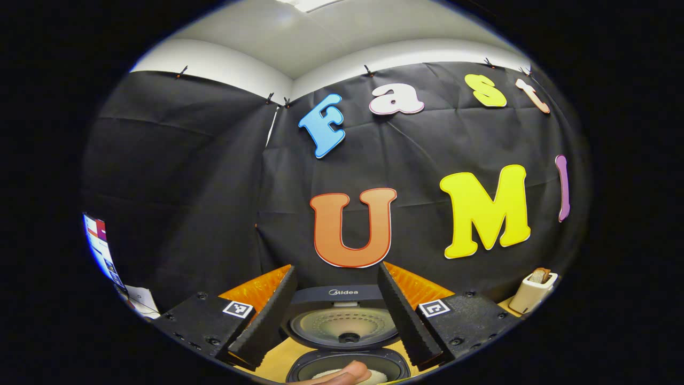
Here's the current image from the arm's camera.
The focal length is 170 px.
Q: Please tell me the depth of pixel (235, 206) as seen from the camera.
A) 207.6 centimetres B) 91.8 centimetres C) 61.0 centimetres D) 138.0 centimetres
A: C
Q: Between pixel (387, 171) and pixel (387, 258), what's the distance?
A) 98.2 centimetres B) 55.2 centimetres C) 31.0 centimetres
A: C
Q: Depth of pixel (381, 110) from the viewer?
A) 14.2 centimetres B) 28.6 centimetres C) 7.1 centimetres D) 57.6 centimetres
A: D
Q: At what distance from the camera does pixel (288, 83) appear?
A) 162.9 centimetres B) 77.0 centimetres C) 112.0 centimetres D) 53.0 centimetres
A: C
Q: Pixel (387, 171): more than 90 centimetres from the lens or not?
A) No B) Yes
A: A
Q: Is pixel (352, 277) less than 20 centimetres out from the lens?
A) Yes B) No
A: B
